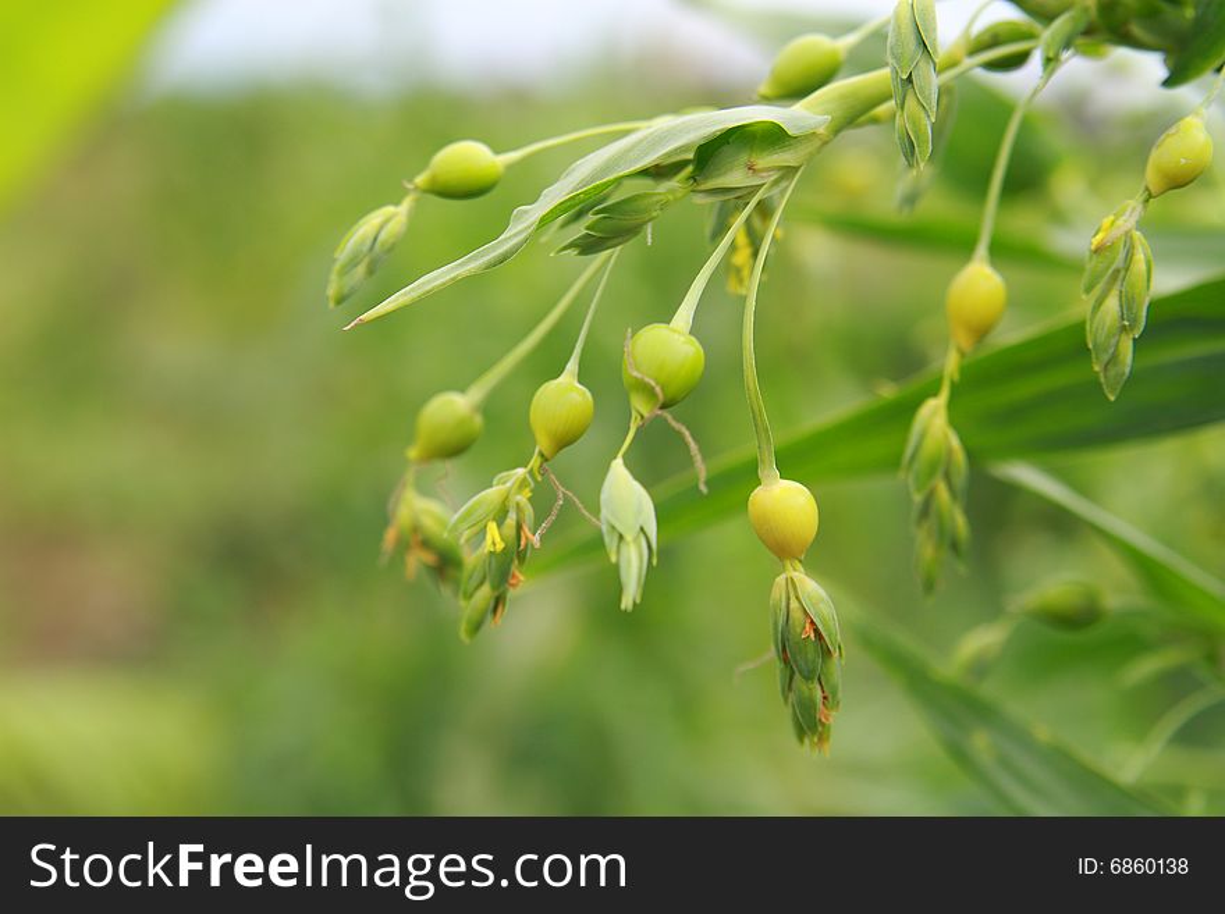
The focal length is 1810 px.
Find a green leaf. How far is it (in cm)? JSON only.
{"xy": [596, 184], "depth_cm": 17.8}
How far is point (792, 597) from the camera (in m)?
0.183
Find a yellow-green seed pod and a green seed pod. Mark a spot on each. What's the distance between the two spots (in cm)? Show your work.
Yellow-green seed pod: pixel (975, 303), depth ≈ 21.0 cm
Green seed pod: pixel (628, 529), depth ≈ 18.0 cm
Gap across the image ≈ 4.8 cm
Depth gap = 21.0 - 18.0 = 3.0 cm
Total distance = sqrt(gap across the image^2 + depth gap^2) = sqrt(4.8^2 + 3.0^2) = 5.7 cm
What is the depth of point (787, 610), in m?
0.183
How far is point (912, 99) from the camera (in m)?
0.180
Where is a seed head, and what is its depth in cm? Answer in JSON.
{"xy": [461, 171], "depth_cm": 20.3}
